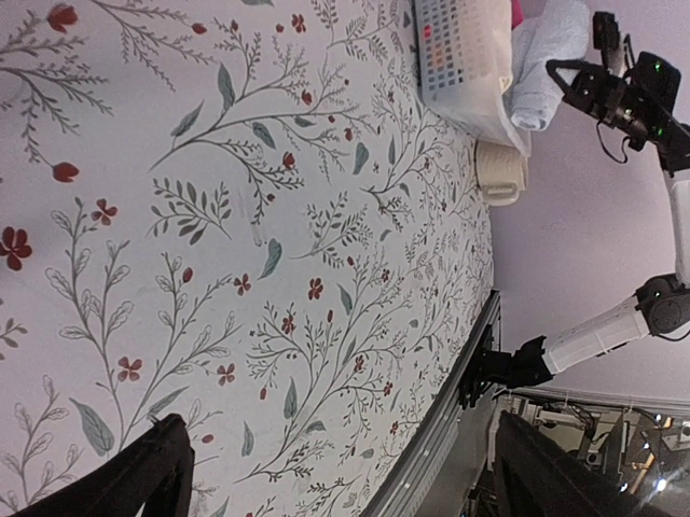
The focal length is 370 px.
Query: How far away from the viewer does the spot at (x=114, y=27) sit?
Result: about 132 millimeters
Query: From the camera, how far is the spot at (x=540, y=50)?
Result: about 361 millimeters
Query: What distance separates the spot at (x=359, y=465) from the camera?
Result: about 330 millimeters
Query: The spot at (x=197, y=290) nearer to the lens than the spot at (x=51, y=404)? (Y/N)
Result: N
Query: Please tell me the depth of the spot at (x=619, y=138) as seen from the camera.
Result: about 536 millimeters
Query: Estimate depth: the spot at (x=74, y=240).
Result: about 131 millimeters
